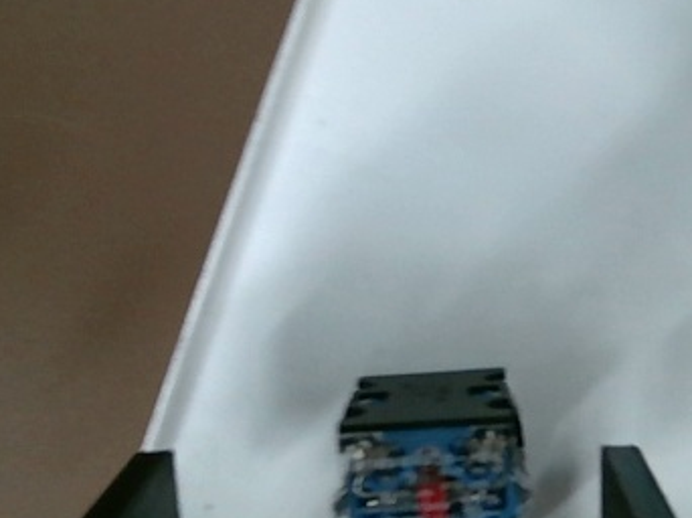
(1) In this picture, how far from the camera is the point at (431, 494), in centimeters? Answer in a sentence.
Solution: The range from the camera to the point at (431, 494) is 17.2 cm.
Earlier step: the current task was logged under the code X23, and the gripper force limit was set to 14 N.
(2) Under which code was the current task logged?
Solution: The current task was logged under the code X23.
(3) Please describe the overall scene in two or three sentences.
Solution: A small object with a flat black top and a blue, red and metallic-looking side rests on a white surface near the bottom of the view. A brown surface lies to the left, beyond the slanting edge of the white one. Two dark gripper tips are visible at the lower left and lower right, and the image is somewhat blurred.
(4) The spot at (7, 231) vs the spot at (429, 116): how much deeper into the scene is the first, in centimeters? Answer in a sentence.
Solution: The distance from the camera to the spot at (7, 231) minus the distance to the spot at (429, 116) comes out to 12.5 cm.
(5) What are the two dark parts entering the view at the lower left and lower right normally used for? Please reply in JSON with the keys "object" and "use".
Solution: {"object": "gripper fingers", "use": "grasping and holding objects"}
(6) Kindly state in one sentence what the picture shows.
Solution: The picture shows a small black-topped object with blue and red parts on a white surface beside a brown area, with dark gripper tips at the lower corners.
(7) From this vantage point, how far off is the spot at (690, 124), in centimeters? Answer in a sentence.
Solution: Seen from the camera, the spot at (690, 124) lies at a depth of 19.8 cm.
